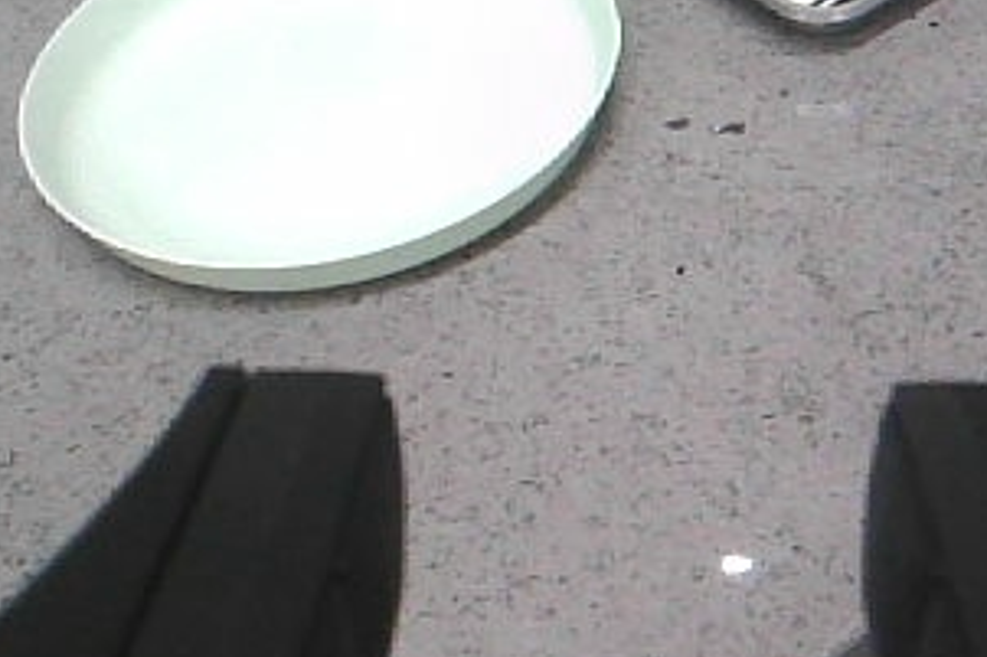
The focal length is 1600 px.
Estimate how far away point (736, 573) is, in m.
0.366
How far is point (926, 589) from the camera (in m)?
0.097
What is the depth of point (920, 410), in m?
0.108
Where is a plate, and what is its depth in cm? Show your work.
Location: (325, 86)
Edges: (29, 166), (615, 20)
Apparent size = √((615 - 29)² + (166 - 20)²) = 604 px
Real size ≈ 17.7 cm
Distance = focal length · real size / apparent size = 1600 · 17.7 / 604 = 46.9 cm
